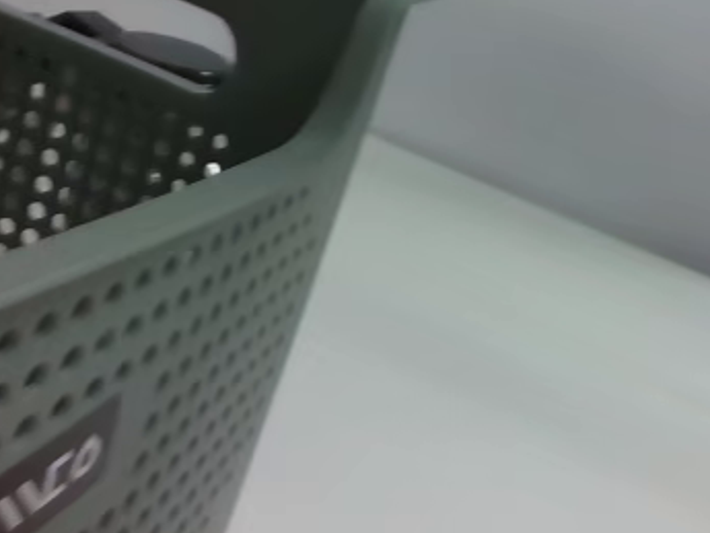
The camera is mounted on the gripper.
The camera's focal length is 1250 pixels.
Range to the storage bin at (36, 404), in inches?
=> 8.8
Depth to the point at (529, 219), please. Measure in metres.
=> 0.809
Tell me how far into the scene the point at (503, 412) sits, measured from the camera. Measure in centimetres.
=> 55.0
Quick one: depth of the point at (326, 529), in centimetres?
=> 43.4
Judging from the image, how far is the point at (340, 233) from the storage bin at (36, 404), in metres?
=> 0.469
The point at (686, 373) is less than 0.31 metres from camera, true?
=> no
